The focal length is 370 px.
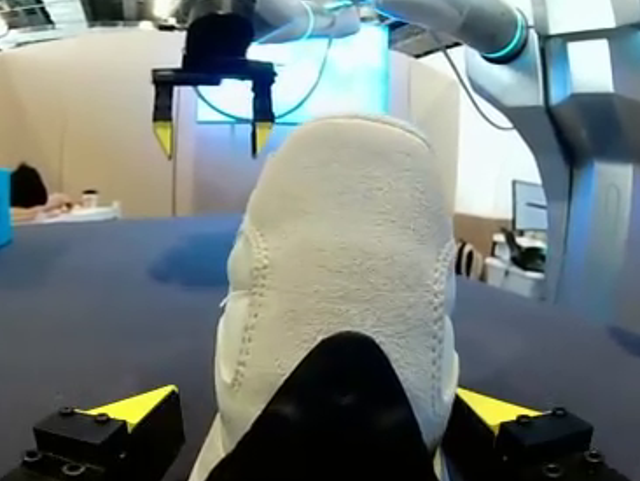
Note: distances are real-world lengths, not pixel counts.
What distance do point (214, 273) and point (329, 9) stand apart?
0.66m

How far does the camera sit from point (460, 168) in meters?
3.03

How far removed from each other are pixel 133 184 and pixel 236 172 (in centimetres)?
64.2

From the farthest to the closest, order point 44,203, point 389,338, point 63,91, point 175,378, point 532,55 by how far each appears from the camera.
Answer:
1. point 63,91
2. point 44,203
3. point 532,55
4. point 175,378
5. point 389,338

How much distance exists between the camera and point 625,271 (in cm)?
46.3

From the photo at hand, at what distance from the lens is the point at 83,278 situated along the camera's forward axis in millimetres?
353

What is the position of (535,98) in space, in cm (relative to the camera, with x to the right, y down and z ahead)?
(37.9, -25.2, 53.7)

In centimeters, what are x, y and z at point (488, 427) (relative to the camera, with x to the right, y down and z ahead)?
(4.3, 4.7, 7.8)

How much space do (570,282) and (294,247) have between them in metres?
0.72

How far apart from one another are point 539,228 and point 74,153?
3091 millimetres

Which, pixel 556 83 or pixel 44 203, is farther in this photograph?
pixel 44 203

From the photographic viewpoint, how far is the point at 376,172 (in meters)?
0.07

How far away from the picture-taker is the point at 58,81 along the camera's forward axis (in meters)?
1.76

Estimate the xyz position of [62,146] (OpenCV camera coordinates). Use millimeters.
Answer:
(-1603, -606, 1847)

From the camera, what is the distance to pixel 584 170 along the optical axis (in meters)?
0.55

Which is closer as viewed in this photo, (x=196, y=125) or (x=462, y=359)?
(x=462, y=359)

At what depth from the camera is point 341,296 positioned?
0.230 ft

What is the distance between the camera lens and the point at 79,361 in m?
0.18

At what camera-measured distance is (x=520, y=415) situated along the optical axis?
0.256ft

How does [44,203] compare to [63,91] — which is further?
[63,91]

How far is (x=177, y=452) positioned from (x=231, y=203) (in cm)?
216.8

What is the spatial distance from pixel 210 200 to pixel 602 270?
2.03 m

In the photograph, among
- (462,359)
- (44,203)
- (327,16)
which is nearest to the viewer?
(462,359)
